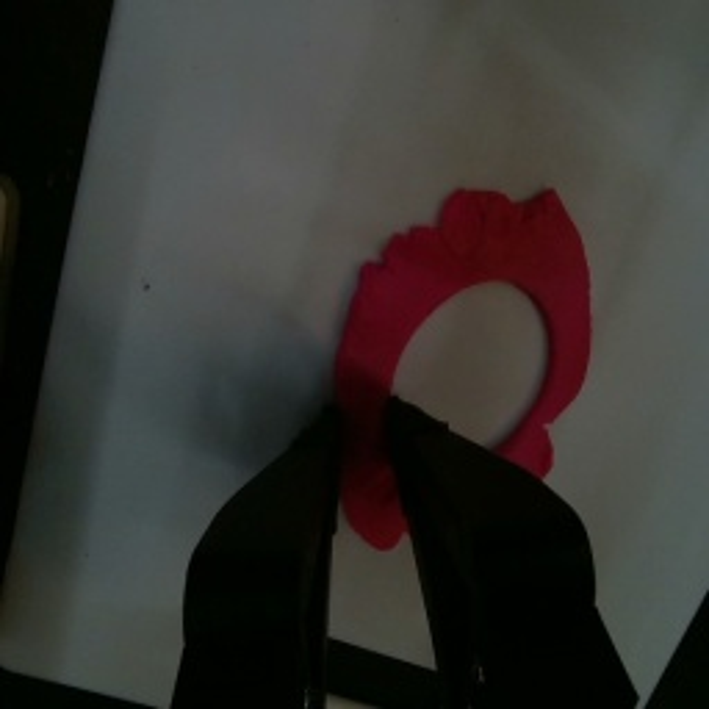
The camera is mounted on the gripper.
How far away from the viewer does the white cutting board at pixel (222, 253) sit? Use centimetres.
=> That's 12.2 cm.
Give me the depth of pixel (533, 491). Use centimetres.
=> Depth: 8.4 cm.
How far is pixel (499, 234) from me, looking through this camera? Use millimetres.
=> It's about 122 mm away.
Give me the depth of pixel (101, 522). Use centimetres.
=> It's about 13.8 cm away.
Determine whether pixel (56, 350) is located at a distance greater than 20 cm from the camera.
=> No
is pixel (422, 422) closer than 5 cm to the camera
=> No
